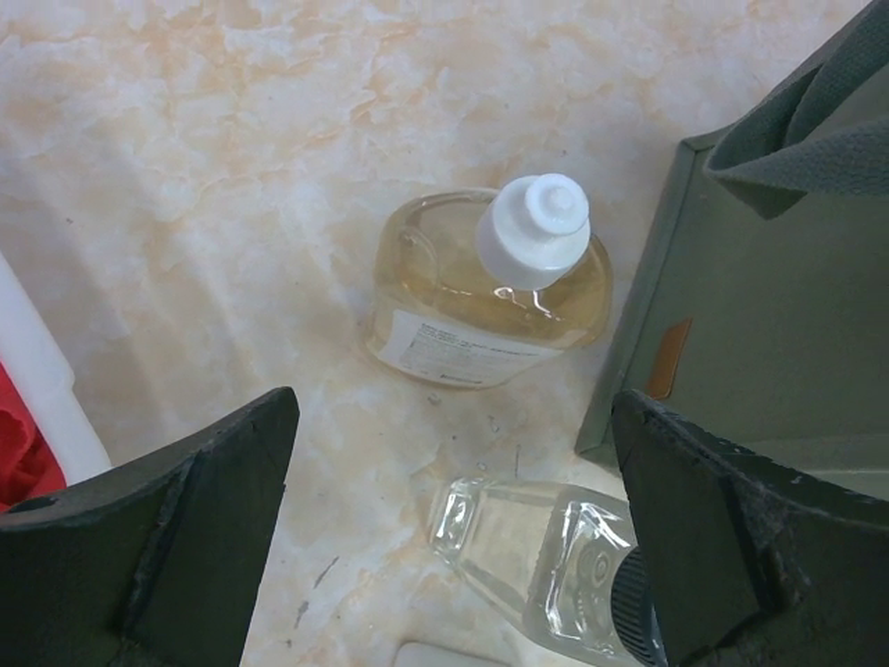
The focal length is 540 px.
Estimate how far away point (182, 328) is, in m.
0.299
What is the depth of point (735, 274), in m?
0.287
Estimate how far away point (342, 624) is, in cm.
28.1
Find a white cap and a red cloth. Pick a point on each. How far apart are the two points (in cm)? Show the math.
White cap: at (532, 235), depth ≈ 14.9 cm
Red cloth: at (29, 466), depth ≈ 19.6 cm
Difference across the image ≈ 19.1 cm
Depth difference = 19.6 − 14.9 = 4.7 cm
Straight-line distance = √(difference across the image² + depth difference²) = √(19.1² + 4.7²) = 19.7 cm
